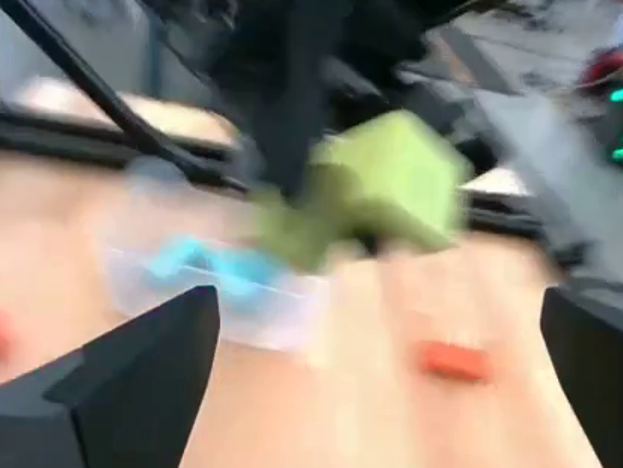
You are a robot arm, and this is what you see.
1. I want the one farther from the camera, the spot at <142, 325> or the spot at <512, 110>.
the spot at <512, 110>
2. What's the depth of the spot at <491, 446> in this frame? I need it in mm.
411 mm
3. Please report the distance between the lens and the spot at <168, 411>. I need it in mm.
93 mm
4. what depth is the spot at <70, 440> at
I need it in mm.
66 mm
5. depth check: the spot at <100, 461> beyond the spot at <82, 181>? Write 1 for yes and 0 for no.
0
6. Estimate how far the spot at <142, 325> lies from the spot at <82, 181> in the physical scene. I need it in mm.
531 mm
